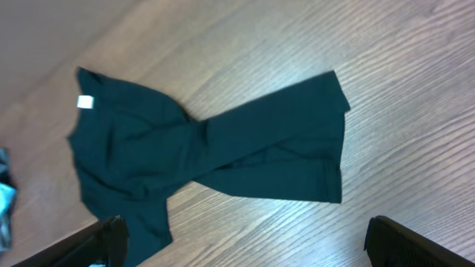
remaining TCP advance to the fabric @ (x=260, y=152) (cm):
34
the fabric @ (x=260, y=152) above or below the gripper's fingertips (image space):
above
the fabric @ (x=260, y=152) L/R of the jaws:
right
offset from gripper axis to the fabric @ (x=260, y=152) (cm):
right by 2, then down by 15
